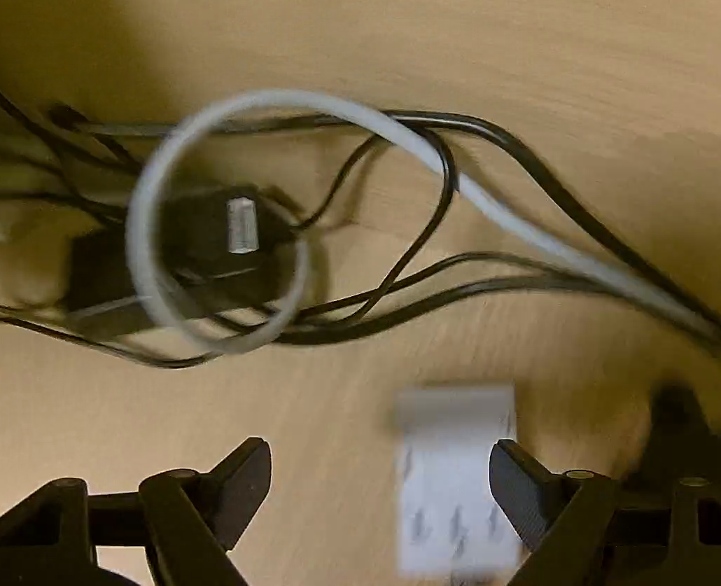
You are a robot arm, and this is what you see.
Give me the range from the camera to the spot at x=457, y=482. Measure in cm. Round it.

20 cm

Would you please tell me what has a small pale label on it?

The black box among the cables

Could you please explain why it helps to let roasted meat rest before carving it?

Resting lets the juices settle back through the meat, so less is lost when it's carved.

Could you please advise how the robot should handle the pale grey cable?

Grip it gently and move it slowly, so that it isn't kinked or pulled from whatever it's connected to.

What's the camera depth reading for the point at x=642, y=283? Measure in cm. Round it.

18 cm

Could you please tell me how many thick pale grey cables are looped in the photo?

Just one

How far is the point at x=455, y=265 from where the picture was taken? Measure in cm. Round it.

24 cm

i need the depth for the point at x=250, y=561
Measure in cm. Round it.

20 cm

